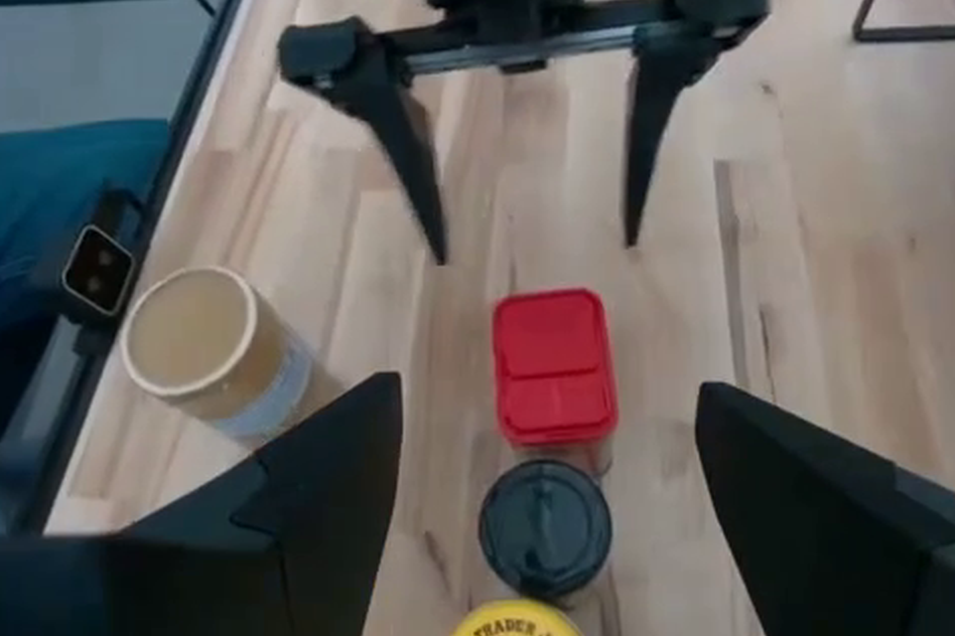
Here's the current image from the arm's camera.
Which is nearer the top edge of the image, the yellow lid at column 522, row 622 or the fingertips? The fingertips are nearer the top of the image than the yellow lid at column 522, row 622.
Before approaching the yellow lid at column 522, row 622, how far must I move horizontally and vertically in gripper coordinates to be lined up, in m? You'd move 0.002 m left and 0.110 m down.
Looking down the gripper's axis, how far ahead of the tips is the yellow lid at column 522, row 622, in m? That'd be 0.056 m.
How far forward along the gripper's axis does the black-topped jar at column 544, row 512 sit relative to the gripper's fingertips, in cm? 8.2 cm along the approach axis.
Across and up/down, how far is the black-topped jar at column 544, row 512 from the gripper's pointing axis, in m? It's 0.006 m right and 0.089 m down.
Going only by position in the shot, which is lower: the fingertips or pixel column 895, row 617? In the shot, pixel column 895, row 617 appears lower than the fingertips.
